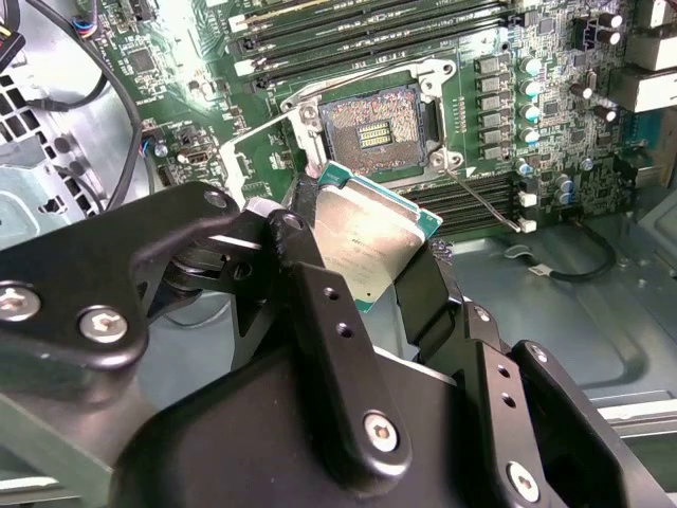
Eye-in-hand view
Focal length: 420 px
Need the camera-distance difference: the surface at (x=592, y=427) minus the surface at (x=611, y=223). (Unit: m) -0.191 metres
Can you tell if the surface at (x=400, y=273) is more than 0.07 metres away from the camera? Yes
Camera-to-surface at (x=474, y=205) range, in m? 0.282 metres
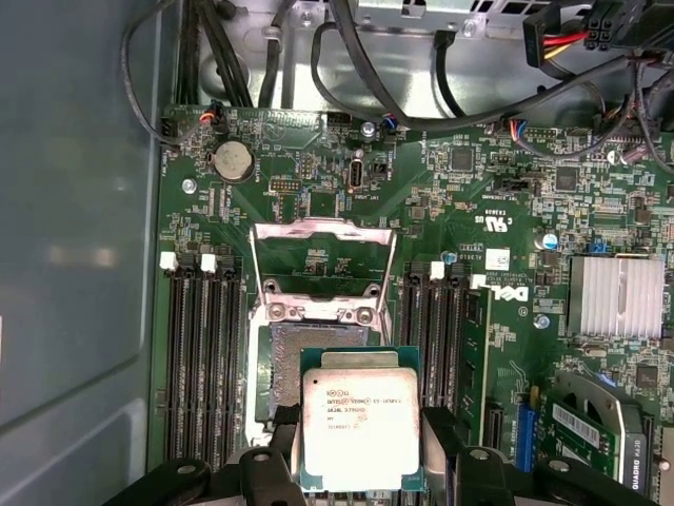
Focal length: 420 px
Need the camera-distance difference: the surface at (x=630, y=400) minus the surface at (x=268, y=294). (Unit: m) -0.054 metres
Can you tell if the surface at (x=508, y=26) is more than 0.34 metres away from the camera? No
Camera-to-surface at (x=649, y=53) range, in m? 0.203 metres
